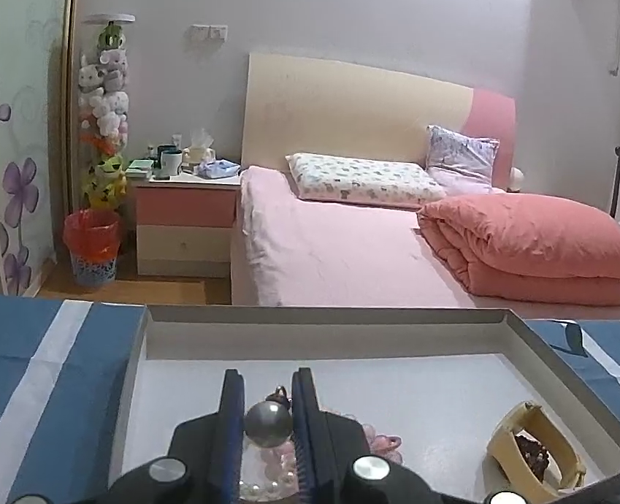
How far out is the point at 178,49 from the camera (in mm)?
1905

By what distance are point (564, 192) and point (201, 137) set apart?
87.99 inches

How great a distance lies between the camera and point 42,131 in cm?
163.9

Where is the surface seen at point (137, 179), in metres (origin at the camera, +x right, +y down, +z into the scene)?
(-0.717, -0.312, 1.774)

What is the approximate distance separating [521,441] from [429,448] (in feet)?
0.199

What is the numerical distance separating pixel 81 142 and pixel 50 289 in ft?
2.246

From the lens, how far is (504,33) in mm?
2140

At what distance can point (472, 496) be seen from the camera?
0.226 m

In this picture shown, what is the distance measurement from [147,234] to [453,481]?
1.825 metres

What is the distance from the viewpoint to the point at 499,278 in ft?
3.908

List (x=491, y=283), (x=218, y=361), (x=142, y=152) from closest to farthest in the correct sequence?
(x=218, y=361) < (x=491, y=283) < (x=142, y=152)

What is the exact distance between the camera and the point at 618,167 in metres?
2.103

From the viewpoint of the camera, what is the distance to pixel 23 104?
1.397 m

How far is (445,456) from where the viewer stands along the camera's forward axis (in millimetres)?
257

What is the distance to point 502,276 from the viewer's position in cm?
118.7

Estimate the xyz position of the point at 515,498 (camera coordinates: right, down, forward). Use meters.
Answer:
(0.039, 0.044, 0.067)

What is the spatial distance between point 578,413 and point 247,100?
1.971 metres

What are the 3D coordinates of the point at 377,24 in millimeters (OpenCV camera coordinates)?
(357, -1133, 2025)

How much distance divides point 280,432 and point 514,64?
265.6cm

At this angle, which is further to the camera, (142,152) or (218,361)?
(142,152)

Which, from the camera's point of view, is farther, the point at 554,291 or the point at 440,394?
the point at 554,291

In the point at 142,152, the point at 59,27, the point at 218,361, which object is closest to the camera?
the point at 218,361

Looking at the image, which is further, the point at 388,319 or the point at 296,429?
the point at 388,319
